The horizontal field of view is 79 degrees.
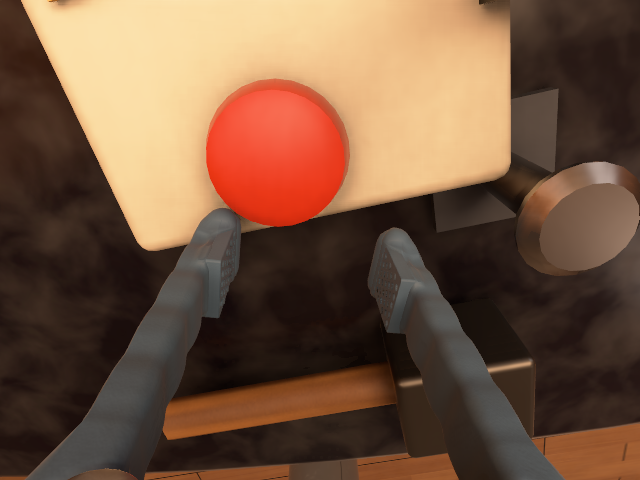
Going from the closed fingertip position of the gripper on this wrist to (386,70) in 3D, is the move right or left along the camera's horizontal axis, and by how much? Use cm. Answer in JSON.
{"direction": "right", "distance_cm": 3.2}

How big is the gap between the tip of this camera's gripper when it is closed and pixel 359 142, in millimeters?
54

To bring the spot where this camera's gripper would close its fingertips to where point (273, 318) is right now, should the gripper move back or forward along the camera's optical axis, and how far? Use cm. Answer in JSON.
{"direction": "forward", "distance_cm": 10.1}

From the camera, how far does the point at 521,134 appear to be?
0.214 metres

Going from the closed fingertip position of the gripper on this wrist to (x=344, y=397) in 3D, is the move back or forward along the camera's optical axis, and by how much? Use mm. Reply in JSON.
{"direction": "forward", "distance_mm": 78}

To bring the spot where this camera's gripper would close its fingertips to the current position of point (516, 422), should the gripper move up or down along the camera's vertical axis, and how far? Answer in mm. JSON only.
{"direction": "down", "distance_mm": 37}

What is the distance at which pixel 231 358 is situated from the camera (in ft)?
0.964

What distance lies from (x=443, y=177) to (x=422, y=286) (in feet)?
0.183

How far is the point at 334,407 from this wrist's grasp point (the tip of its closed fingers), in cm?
13.3

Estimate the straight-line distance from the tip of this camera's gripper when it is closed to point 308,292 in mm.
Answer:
97

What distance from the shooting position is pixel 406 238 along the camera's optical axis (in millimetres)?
167

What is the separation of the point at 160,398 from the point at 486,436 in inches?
3.01

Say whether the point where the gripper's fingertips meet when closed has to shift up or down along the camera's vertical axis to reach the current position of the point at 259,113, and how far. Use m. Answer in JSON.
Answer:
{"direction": "up", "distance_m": 0.051}

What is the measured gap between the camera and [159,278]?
262 millimetres

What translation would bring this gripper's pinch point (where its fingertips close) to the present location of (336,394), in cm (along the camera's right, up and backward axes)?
(1.7, -9.6, -7.9)

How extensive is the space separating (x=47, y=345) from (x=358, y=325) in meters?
0.230

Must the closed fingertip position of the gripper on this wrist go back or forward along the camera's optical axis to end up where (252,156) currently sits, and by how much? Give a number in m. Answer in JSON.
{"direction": "back", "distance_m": 0.031}

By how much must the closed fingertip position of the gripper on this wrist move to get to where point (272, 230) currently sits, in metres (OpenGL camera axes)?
(-0.024, 0.012, -0.071)

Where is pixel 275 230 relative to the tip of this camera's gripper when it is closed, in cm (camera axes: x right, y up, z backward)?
(-2.3, 1.2, -7.1)

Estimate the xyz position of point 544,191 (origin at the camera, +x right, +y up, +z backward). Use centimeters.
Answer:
(8.2, 1.8, -14.2)
